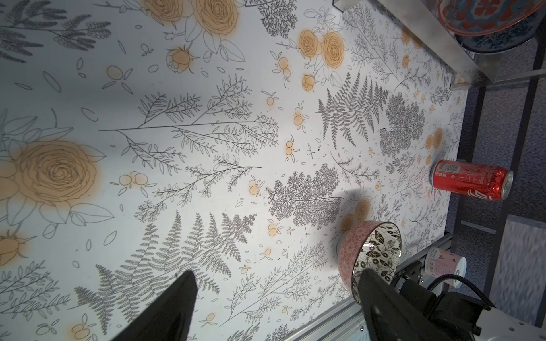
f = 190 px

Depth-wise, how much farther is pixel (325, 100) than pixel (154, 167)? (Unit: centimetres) 8.8
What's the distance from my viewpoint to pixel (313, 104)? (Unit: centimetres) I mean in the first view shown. 24.3
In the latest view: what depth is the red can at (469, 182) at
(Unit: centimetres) 38.5
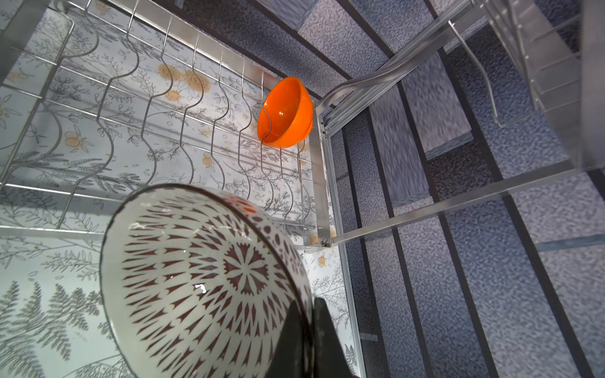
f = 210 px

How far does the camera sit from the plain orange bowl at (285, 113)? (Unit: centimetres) 38.4
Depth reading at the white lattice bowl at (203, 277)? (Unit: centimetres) 13.3
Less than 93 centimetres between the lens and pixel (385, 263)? yes
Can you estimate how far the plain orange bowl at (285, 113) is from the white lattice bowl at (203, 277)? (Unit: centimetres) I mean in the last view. 31.1
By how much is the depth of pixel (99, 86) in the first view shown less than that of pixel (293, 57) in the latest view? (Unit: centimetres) 31.8
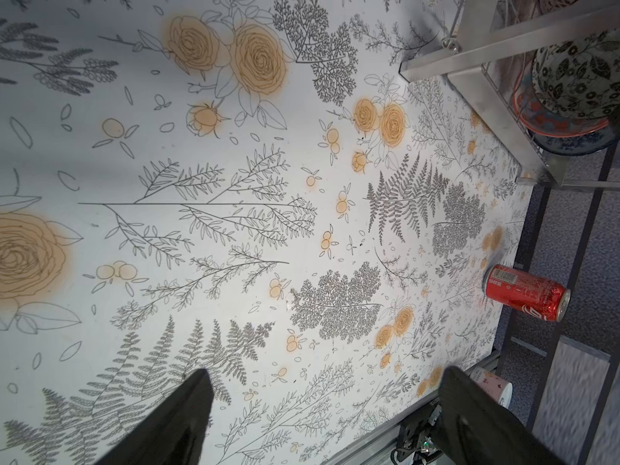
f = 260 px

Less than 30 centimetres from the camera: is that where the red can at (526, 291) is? no
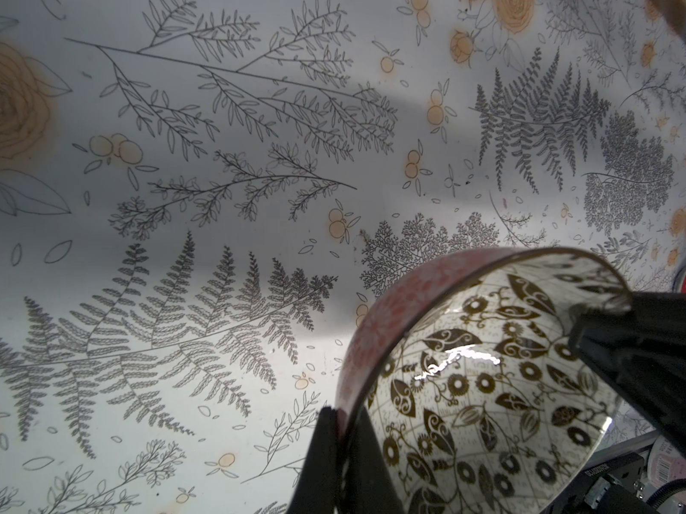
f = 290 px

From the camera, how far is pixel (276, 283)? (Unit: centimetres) 16.3
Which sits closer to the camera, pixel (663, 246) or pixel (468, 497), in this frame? pixel (468, 497)
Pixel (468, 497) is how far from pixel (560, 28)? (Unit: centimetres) 29.7
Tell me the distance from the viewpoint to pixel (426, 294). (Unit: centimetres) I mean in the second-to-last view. 37.5
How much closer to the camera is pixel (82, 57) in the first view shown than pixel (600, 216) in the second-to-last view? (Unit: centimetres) 37.8
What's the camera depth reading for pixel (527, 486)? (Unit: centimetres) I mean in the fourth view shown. 12.5
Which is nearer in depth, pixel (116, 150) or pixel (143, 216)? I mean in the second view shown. pixel (143, 216)
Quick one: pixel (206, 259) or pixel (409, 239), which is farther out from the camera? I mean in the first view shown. pixel (409, 239)
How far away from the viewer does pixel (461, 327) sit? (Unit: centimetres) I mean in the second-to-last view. 47.4
